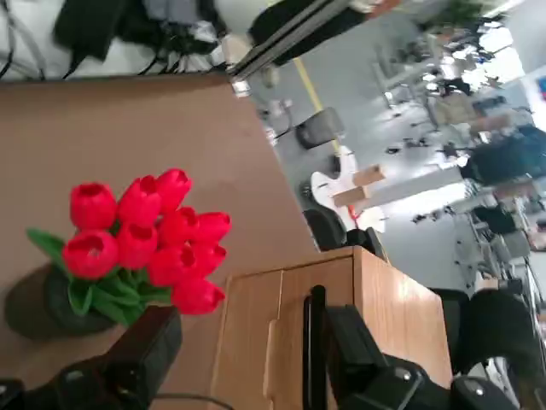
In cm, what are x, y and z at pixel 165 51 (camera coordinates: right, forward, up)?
(-25.0, 74.2, 35.5)

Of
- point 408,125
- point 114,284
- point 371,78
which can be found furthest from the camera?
point 408,125

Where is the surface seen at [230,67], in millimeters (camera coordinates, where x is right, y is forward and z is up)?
(-125, 917, 394)

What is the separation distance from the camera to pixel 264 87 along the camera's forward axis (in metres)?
2.502

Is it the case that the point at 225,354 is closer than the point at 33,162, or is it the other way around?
the point at 33,162

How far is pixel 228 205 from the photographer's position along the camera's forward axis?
2.578 feet

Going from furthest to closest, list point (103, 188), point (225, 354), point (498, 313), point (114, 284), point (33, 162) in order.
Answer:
point (498, 313) → point (225, 354) → point (33, 162) → point (114, 284) → point (103, 188)

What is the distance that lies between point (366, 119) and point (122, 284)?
152.97 inches

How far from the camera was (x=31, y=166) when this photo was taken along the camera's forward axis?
19.83 inches

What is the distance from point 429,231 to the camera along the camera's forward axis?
434.6 centimetres

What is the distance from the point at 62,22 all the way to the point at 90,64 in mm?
74

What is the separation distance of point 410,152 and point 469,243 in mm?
2314

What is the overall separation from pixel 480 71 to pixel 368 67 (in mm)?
2367

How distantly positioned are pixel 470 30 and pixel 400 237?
3.874 metres

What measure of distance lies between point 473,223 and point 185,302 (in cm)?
698.3

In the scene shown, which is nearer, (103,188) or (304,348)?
(103,188)

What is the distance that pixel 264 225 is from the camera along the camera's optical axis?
0.857m

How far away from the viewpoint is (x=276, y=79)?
257.2 centimetres

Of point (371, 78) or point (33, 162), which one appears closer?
point (33, 162)

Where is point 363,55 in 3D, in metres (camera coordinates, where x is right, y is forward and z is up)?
(1.158, 4.349, 2.022)

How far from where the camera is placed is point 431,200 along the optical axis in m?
4.724

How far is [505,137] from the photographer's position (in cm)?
195.2

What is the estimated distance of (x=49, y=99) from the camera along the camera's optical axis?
1.807 ft
